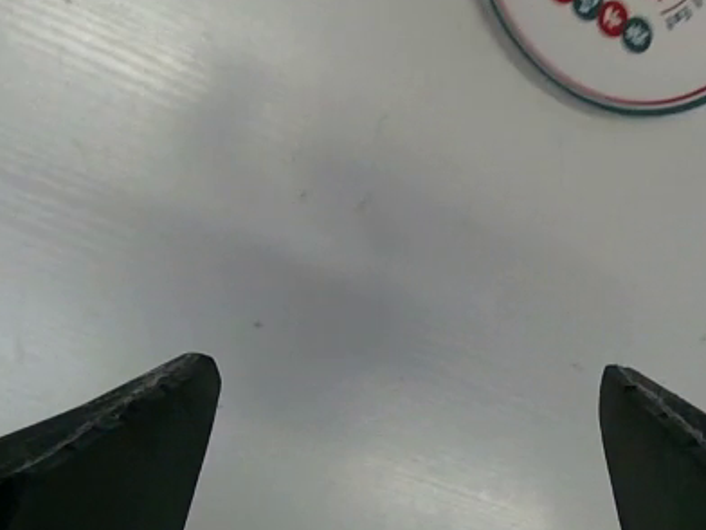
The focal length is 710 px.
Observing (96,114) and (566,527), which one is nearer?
(96,114)

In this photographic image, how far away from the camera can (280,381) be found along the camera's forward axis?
1.091ft

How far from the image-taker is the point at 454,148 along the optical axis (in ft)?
1.063

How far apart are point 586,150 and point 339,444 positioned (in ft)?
0.612

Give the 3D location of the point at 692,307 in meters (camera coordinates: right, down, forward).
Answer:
(0.183, 0.023, 0.364)

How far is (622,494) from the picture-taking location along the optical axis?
0.407 ft

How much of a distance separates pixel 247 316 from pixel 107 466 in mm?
218

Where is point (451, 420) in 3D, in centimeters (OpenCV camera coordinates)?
(5.0, 7.9, 35.3)

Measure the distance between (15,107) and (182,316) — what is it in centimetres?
10.4

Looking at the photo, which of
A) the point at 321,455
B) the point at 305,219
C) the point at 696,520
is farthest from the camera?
the point at 321,455

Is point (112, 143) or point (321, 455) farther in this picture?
point (321, 455)

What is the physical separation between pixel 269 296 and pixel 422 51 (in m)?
0.128

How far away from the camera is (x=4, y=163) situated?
0.969 feet

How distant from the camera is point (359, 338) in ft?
1.099

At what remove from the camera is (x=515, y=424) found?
360 millimetres

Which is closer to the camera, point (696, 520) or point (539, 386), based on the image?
point (696, 520)

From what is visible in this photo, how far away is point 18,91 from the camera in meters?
0.291

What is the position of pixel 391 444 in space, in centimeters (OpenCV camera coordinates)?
(2.0, 8.9, 34.9)

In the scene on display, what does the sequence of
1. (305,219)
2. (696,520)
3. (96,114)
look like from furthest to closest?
(305,219)
(96,114)
(696,520)

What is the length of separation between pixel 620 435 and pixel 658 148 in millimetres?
255

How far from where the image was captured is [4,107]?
0.955 ft

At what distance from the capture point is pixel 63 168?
0.299 m

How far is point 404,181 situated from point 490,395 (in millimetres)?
118
